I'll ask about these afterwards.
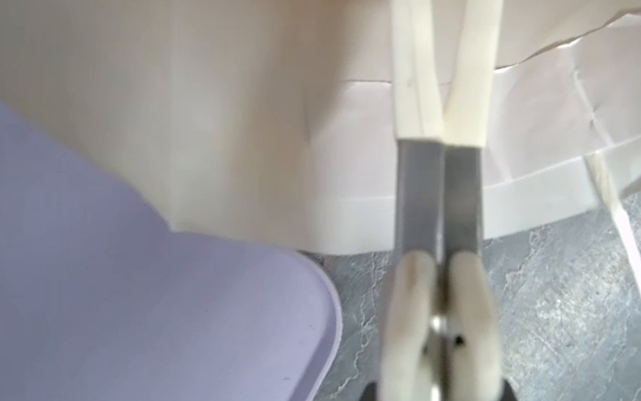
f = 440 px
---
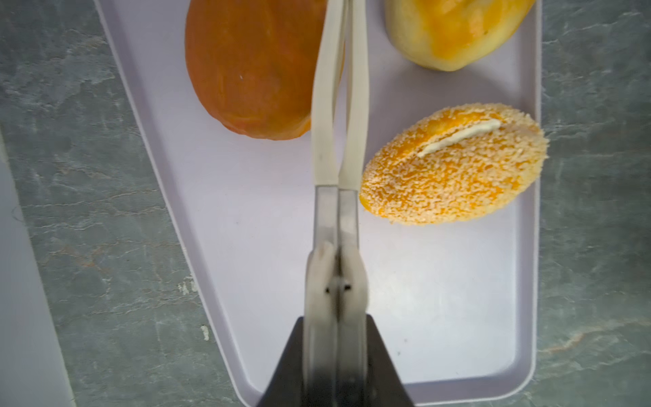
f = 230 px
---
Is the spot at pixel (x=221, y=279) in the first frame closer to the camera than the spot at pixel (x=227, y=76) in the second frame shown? No.
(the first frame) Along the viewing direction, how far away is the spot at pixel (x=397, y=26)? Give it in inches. 2.7 in.
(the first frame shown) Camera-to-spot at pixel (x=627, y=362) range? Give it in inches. 8.1 in.
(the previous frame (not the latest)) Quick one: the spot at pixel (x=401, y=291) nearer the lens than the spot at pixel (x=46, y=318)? Yes.
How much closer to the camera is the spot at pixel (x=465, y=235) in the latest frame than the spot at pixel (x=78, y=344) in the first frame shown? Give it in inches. 3.3 in.
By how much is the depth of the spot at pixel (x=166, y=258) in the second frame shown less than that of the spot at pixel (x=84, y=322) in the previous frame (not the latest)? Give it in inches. 2.1 in.
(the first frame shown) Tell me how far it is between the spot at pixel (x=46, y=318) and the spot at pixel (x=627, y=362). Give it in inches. 11.8 in.
